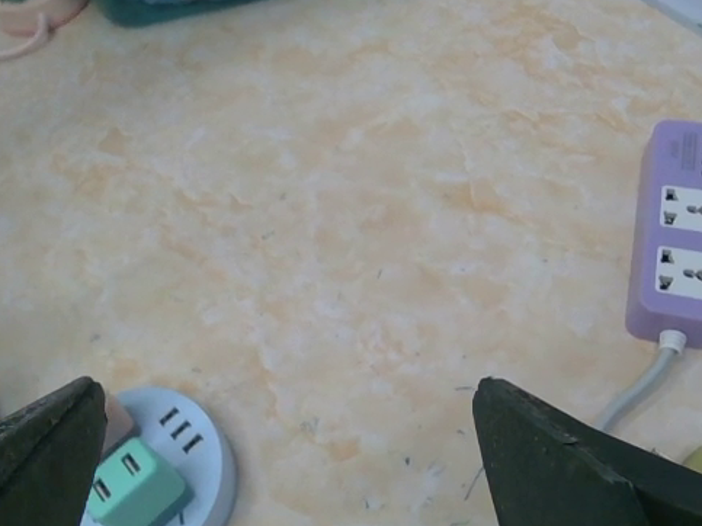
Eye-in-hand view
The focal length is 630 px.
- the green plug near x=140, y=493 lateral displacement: left 3 inches
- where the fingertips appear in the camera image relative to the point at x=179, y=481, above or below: above
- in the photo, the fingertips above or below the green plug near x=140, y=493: above
